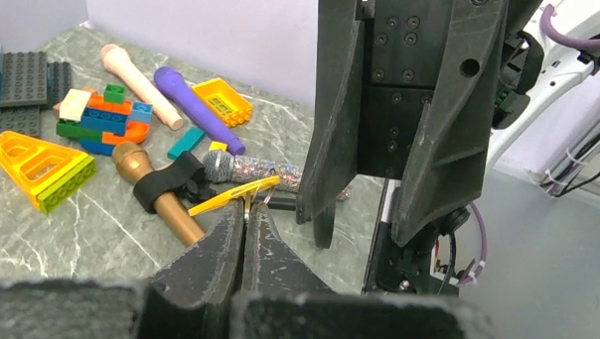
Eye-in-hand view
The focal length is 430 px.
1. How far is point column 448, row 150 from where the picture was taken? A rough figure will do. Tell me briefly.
Along the camera's viewing axis, point column 448, row 150 is 19 centimetres out.
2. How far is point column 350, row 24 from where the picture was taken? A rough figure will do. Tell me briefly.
Along the camera's viewing axis, point column 350, row 24 is 21 centimetres out.
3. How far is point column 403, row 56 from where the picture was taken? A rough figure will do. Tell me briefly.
Along the camera's viewing axis, point column 403, row 56 is 22 centimetres out.
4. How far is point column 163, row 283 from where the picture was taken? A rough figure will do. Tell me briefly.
Along the camera's viewing axis, point column 163, row 283 is 8 centimetres out.
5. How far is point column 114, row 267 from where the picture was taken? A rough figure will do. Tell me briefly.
Along the camera's viewing axis, point column 114, row 267 is 52 centimetres out.
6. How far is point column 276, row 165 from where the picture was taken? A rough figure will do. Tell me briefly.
Along the camera's viewing axis, point column 276, row 165 is 66 centimetres out.
